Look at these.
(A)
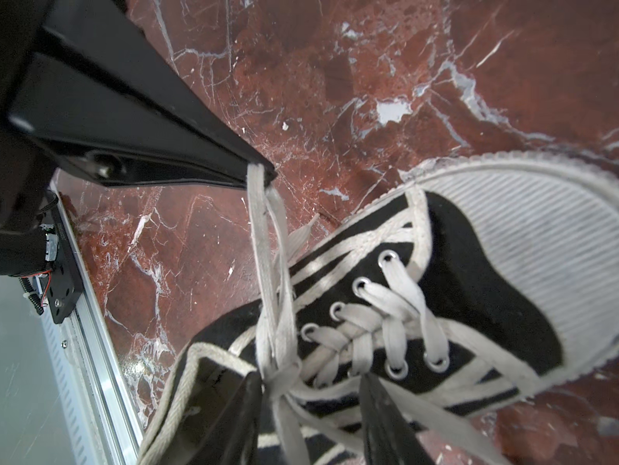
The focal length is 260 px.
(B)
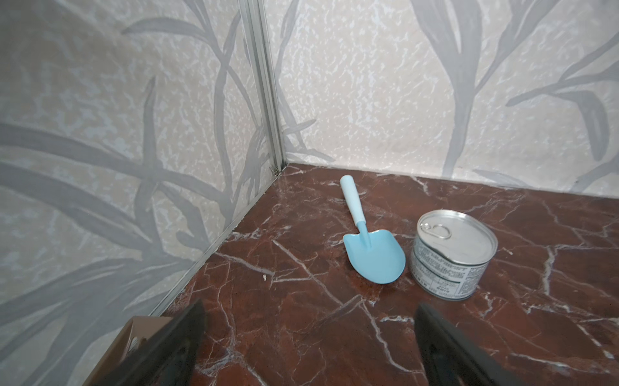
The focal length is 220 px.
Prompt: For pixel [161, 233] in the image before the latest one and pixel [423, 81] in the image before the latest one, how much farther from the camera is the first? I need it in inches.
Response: 4.3 in

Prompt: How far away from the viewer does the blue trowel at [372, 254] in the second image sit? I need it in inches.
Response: 11.7 in

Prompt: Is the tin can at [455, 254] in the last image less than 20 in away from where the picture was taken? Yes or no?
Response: Yes

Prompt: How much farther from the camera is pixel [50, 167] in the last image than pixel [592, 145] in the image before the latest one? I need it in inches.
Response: 3.8 in

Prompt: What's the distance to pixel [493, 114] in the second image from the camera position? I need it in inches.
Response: 15.1 in

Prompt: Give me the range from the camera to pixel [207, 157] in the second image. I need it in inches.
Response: 15.1 in

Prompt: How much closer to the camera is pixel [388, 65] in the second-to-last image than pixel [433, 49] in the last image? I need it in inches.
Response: 8.0 in

